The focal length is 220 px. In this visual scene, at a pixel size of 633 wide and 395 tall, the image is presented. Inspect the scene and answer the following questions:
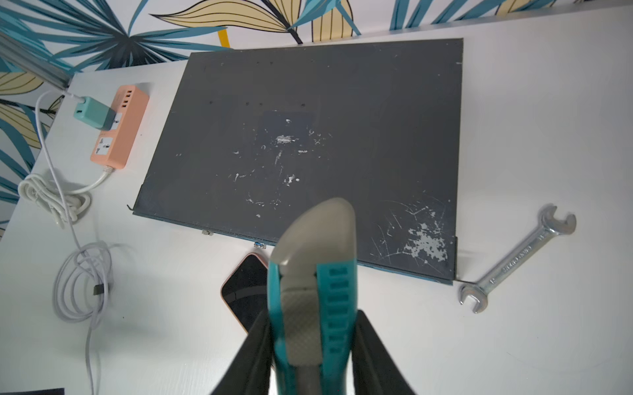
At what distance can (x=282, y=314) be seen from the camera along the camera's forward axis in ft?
0.252

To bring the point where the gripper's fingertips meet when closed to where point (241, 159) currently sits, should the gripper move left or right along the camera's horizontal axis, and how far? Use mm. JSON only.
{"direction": "left", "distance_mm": 103}

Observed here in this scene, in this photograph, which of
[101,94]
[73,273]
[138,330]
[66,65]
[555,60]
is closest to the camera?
[555,60]

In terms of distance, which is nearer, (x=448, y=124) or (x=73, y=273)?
(x=448, y=124)

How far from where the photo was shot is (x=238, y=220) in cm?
29.8

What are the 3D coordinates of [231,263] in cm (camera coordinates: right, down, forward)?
(-11.9, 9.5, 33.2)

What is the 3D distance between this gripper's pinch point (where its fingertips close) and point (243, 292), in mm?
241

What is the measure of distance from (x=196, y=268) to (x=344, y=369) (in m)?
0.329

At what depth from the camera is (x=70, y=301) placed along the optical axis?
0.385 metres

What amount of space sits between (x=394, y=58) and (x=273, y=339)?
1.108 feet

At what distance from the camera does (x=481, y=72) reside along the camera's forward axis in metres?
0.316

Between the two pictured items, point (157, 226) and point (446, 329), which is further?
point (157, 226)

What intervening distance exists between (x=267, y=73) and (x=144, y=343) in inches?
16.81

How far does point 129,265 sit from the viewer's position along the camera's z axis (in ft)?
1.227

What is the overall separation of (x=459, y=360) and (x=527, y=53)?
1.257 ft

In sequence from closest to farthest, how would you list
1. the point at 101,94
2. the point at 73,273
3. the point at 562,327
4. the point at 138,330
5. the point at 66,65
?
1. the point at 562,327
2. the point at 138,330
3. the point at 73,273
4. the point at 101,94
5. the point at 66,65

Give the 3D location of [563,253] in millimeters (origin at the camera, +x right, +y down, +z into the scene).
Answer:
(274, 60, 241)

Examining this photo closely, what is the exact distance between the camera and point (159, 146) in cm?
36.7

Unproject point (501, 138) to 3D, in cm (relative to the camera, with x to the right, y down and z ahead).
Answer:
(24.6, -6.8, 28.6)

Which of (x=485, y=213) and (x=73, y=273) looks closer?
(x=485, y=213)

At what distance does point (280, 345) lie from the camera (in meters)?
0.078

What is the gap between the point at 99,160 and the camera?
414 millimetres

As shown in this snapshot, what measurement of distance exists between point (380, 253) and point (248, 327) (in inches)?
7.65

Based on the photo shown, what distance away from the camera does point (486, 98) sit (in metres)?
0.304

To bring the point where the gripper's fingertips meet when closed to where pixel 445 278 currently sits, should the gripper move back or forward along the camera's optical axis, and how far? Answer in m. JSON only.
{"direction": "forward", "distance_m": 0.129}

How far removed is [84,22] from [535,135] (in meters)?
0.794

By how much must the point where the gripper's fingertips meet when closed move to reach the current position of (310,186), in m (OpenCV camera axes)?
(-0.001, -0.061, 0.190)
